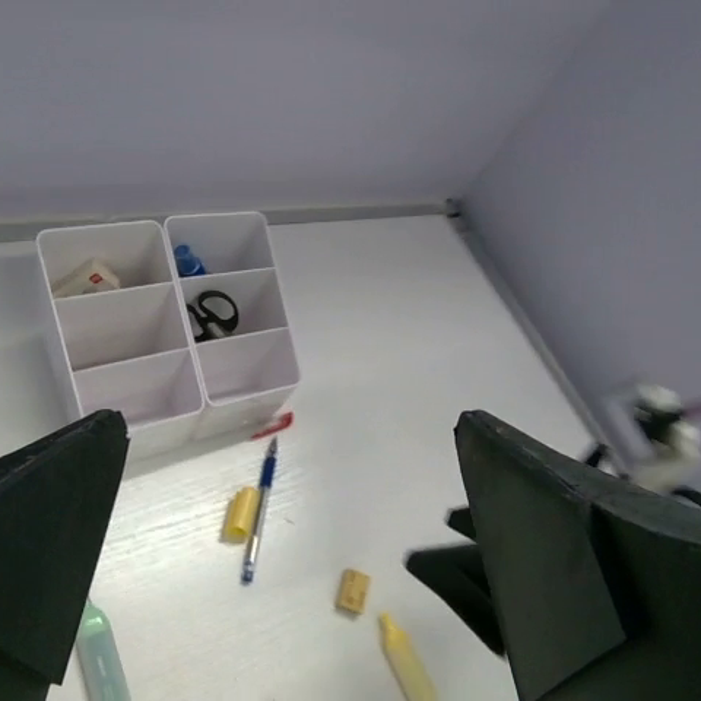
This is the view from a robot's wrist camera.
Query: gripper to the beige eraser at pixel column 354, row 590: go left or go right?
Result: Right
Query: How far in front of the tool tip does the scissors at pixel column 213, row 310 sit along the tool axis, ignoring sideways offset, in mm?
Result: 271 mm
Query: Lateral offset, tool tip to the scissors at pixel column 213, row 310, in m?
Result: Left 0.079 m
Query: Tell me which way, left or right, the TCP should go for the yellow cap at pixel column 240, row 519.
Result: Left
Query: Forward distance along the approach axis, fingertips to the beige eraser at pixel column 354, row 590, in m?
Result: 0.071 m
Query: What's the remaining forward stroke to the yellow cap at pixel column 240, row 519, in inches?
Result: 4.5 in
